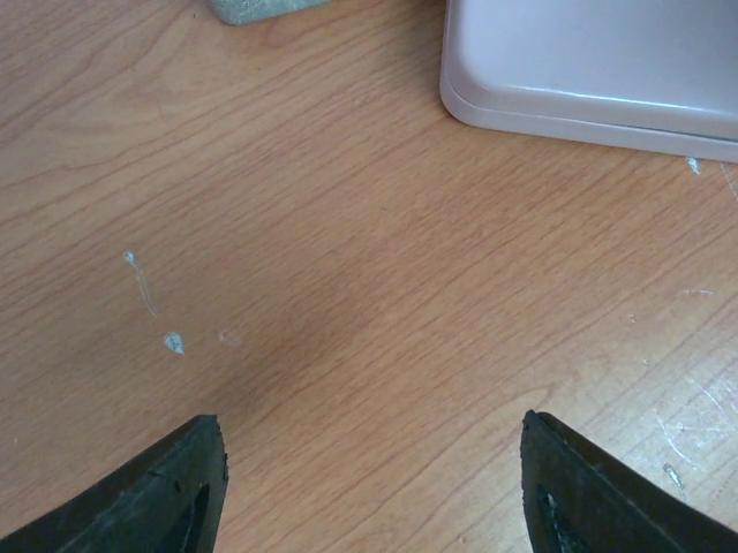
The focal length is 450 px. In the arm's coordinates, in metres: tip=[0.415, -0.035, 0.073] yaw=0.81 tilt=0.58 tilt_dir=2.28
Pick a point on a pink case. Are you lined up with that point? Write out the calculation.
Pink case: pixel (631, 74)
Going straight down, the gripper lands at: (360, 404)
Offset right in the picture ~ 0.088 m
Offset up in the picture ~ 0.107 m
Picture right, in the arm's axes = (cos(yaw), sin(yaw)) = (cos(0.81), sin(0.81)) = (0.689, 0.724)
Picture up, in the arm's axes = (-sin(yaw), cos(yaw)) = (-0.724, 0.689)
Move = offset right * picture right + offset up * picture up = 0.088 * (0.689, 0.724) + 0.107 * (-0.724, 0.689) = (-0.017, 0.137) m
Target = tip + move = (0.415, -0.035) + (-0.017, 0.137) = (0.398, 0.102) m
Length of the move = sqrt((-0.017)**2 + 0.137**2) = 0.138 m
Lined up (within 0.02 m)? 0.138 >= 0.02, so no
